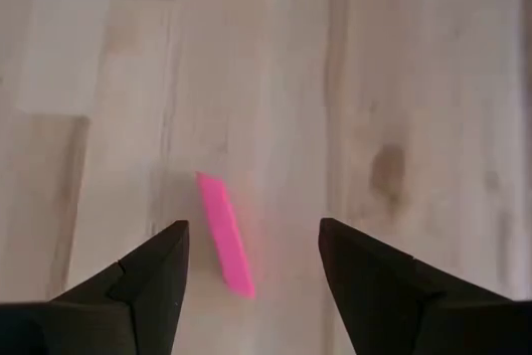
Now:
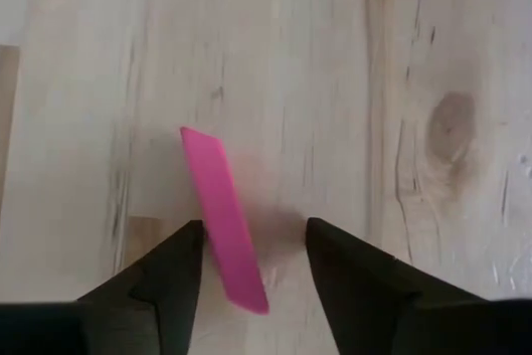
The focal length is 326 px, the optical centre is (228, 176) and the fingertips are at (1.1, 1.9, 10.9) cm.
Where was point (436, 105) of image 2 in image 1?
[377, 154]
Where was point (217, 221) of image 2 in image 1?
[221, 241]
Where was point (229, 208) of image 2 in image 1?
[230, 232]
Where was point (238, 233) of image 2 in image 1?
[236, 249]
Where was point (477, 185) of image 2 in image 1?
[408, 212]
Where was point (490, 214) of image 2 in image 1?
[418, 232]
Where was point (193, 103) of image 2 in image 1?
[206, 154]
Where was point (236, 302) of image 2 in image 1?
[234, 291]
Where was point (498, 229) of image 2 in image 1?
[426, 239]
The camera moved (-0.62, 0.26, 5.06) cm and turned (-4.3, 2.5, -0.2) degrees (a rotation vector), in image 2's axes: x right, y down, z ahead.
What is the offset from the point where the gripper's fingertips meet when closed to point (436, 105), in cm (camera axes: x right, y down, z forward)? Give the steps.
Same point in image 1: (377, 154)
Lens distortion: small
Corrected for the turn = (377, 154) rotated by (4.3, -2.5, 0.2) degrees = (361, 130)
Parallax in x = 361 - 436 = -75 px
Pixels from centre = 361 - 228 = 133 px
Depth = (focal length * move right - pixels from centre * move ahead) / parallax = (326 * (-0.62) - 133 * 5.06) / (-75) = (-202.12 - 672.98) / (-75) = -875.1 / (-75) = 11.7 cm
Right of the camera = (x - centre x) * depth / focal length = (436 - 228) * 11.7 / 326 = 7.5 cm
Down from the camera = (y - centre y) * depth / focal length = (105 - 176) * 11.7 / 326 = -2.5 cm
Offset = (right, down, depth) - fingertips = (7.5, -2.5, 11.7) - (1.1, 1.9, 10.9) = (6.4, -4.4, 0.8) cm
Between the fingers? no
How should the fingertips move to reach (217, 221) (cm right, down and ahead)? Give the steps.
Same point in image 1: (221, 241)
Lens distortion: small
Corrected for the turn = (221, 241) rotated by (4.3, -2.5, 0.2) degrees = (207, 216)
Parallax in x = 207 - 217 = -10 px
Pixels from centre = 207 - 228 = -21 px
Depth = (focal length * move right - pixels from centre * move ahead) / parallax = (326 * (-0.62) - (-21) * 5.06) / (-10) = (-202.12 - (-106.26)) / (-10) = -95.86 / (-10) = 9.6 cm
Right of the camera = (x - centre x) * depth / focal length = (217 - 228) * 9.6 / 326 = -0.3 cm
Down from the camera = (y - centre y) * depth / focal length = (221 - 176) * 9.6 / 326 = 1.3 cm
Offset = (right, down, depth) - fingertips = (-0.3, 1.3, 9.6) - (1.1, 1.9, 10.9) = (-1.4, -0.6, -1.3) cm
Between the fingers? yes
